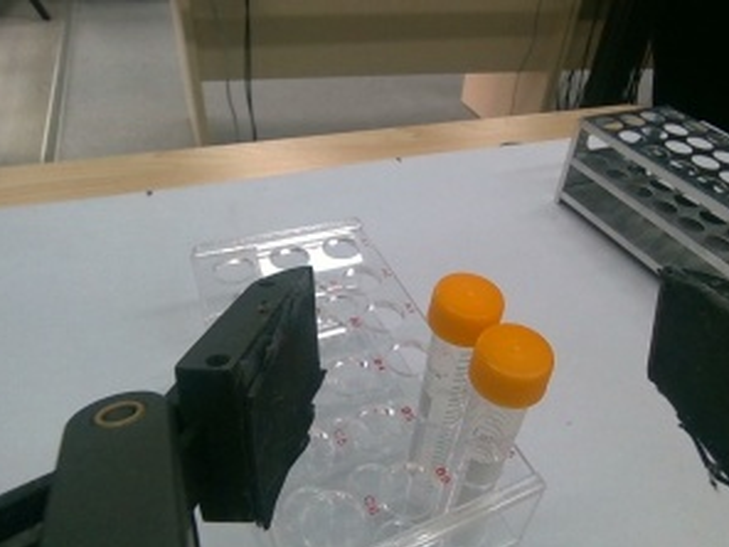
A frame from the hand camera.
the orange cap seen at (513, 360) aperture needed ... 20mm.
